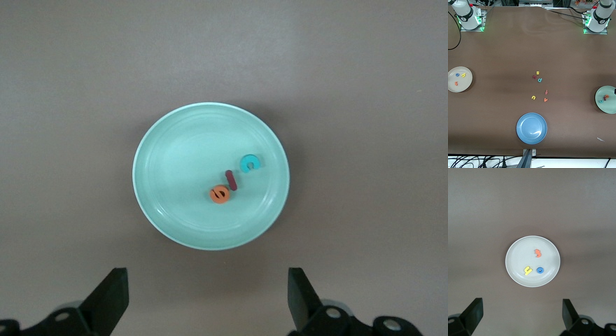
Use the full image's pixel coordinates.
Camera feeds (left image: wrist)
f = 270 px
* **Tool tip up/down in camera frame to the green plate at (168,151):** up
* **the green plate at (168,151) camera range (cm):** 34.8
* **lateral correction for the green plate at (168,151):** left
